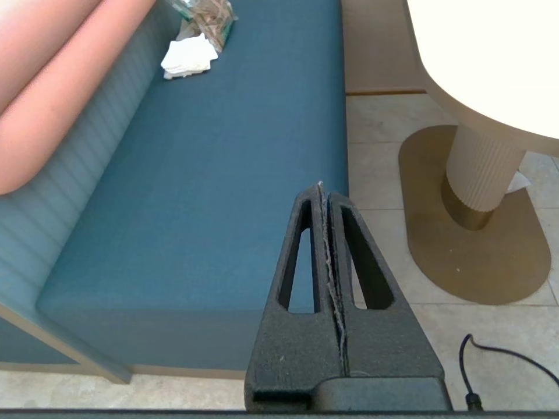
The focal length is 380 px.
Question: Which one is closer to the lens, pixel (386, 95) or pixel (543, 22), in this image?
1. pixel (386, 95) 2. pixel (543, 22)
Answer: 2

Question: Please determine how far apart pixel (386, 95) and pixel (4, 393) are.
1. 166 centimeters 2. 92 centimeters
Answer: 1

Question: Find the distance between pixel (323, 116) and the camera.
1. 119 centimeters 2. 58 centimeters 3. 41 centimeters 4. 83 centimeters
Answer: 4

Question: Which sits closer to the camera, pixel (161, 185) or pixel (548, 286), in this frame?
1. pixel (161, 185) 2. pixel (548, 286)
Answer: 1

